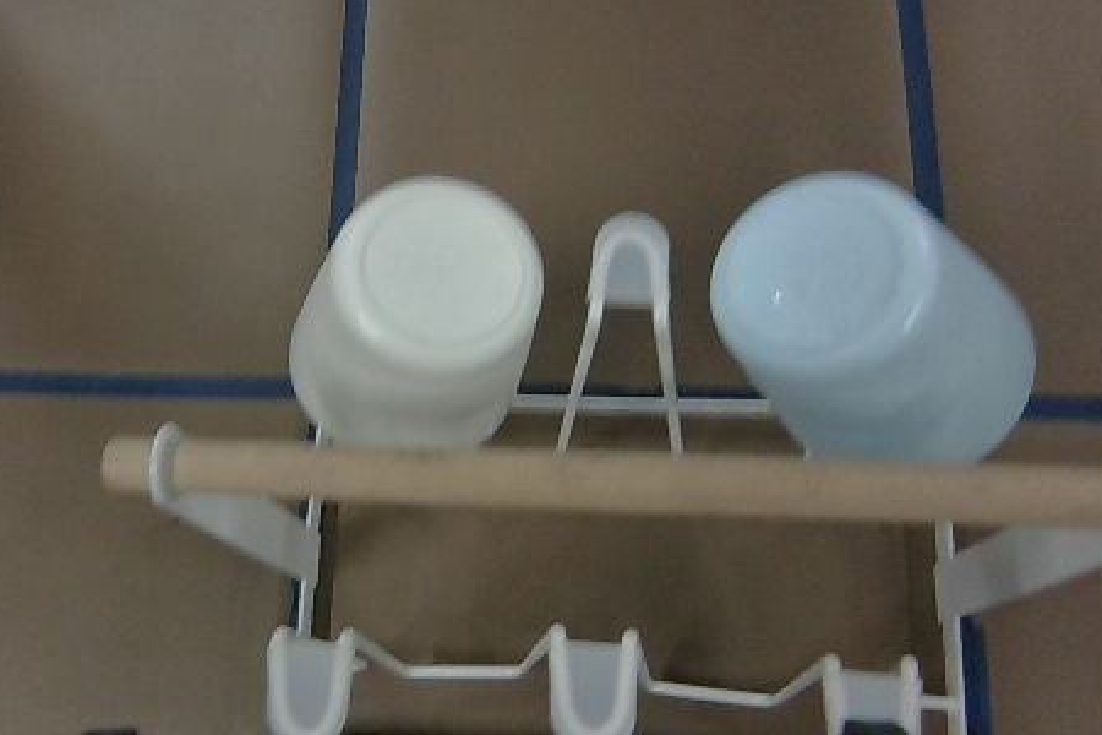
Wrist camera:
how long the cup at (887, 344) is?
=> About 9.3 cm.
Before the grasp: does the cup at (887, 344) fit within a 4 cm grip aperture? Reply YES or NO.
=> NO.
